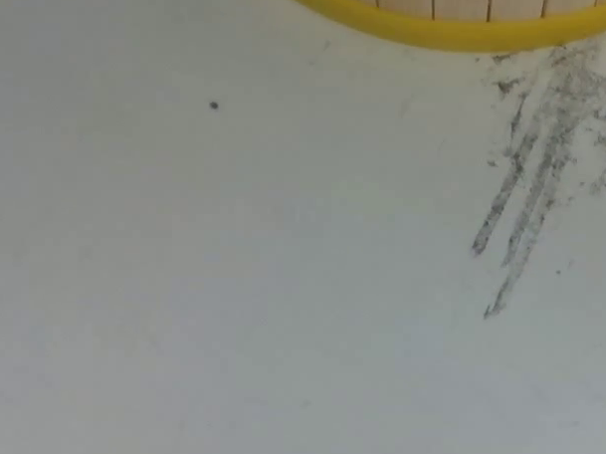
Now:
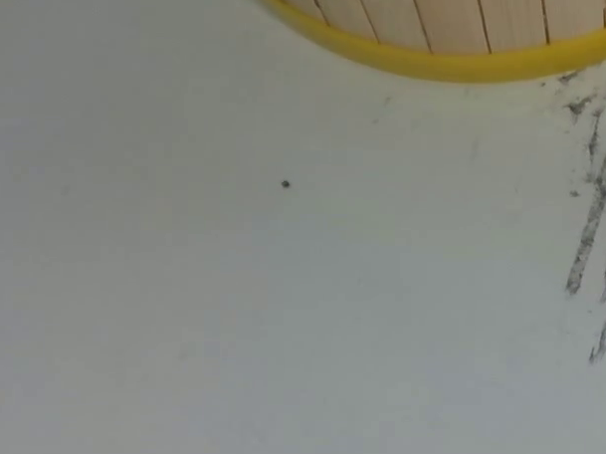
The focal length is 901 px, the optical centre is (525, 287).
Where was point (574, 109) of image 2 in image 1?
[503, 87]
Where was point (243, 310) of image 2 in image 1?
[150, 219]
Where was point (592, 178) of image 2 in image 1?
[510, 153]
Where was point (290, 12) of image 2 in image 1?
out of view
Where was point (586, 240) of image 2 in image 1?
[496, 208]
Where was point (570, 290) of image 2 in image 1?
[475, 250]
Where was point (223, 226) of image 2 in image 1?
[141, 135]
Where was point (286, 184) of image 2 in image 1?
[211, 106]
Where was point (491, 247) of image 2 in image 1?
[405, 199]
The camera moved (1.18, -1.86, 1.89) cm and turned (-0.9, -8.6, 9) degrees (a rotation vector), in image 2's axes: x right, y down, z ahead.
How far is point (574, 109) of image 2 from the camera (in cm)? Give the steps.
Match in image 1: (503, 87)
Lens distortion: small
Without the rotation = (503, 87) rotated by (0.9, 8.6, -9) degrees = (606, 66)
Parallax in y = 66 - 109 = -43 px
Pixels from centre = 66 - 287 = -221 px
Depth = (focal length · move down - pixels from centre · move ahead) / parallax = (901 · (-1.86) - (-221) · 1.89) / (-43) = (-1675.86 - (-417.69)) / (-43) = -1258.17 / (-43) = 29.3 cm
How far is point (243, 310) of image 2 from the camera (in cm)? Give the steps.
Match in image 1: (150, 219)
Lens distortion: small
Without the rotation = (150, 219) rotated by (0.9, 8.6, -9) degrees = (293, 255)
Parallax in y = 255 - 310 = -55 px
Pixels from centre = 255 - 287 = -32 px
Depth = (focal length · move down - pixels from centre · move ahead) / parallax = (901 · (-1.86) - (-32) · 1.89) / (-55) = (-1675.86 - (-60.48)) / (-55) = -1615.38 / (-55) = 29.4 cm
